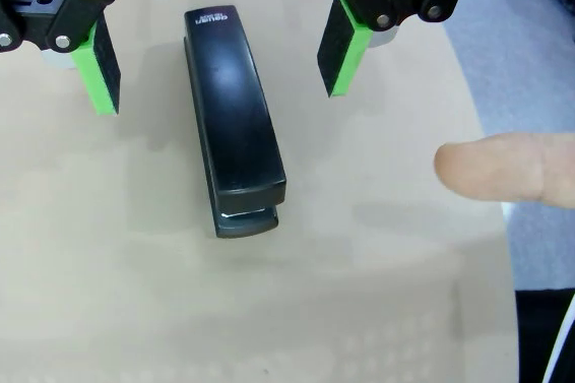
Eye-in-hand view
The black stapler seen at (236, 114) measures 1 in across.
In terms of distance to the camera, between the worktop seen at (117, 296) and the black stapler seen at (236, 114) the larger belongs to the worktop.
